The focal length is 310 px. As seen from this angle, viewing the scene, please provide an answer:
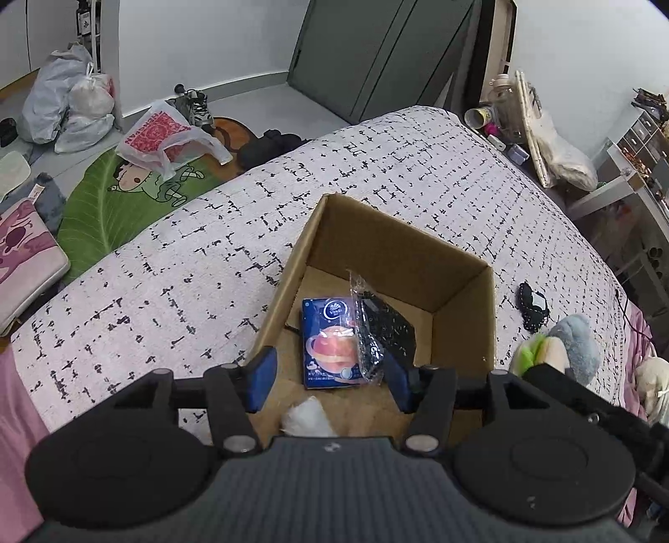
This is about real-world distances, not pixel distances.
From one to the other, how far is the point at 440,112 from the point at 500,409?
726 mm

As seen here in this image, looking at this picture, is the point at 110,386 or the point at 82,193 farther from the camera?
the point at 82,193

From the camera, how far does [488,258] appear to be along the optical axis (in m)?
0.387

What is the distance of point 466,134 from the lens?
59.2 centimetres

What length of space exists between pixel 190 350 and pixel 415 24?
132.5 cm

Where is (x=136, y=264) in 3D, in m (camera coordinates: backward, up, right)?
(-0.237, 0.013, -0.172)

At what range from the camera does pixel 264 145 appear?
38.65 inches

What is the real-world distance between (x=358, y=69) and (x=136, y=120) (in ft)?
3.166

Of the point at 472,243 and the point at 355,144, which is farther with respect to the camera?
the point at 355,144

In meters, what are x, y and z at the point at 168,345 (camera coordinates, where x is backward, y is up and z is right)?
(-0.219, -0.052, -0.129)

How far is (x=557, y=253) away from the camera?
47.4 centimetres

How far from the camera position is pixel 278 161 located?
36.4 cm

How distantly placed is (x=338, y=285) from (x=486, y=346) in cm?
14.9

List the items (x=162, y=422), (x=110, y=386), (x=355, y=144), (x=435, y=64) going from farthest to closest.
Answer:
(x=435, y=64) > (x=355, y=144) > (x=110, y=386) > (x=162, y=422)

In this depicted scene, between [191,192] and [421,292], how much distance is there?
80.6 centimetres

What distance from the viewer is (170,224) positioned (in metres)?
0.272

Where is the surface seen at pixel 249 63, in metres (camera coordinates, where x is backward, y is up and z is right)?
(-1.148, 0.996, -0.375)

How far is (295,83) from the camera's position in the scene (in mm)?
1399

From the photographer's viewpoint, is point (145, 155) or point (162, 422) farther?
point (145, 155)

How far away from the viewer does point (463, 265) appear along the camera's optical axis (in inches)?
9.74

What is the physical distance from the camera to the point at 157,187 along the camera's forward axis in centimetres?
82.6

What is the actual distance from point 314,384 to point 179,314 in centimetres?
12.3

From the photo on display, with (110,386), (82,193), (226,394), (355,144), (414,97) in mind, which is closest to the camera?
(226,394)
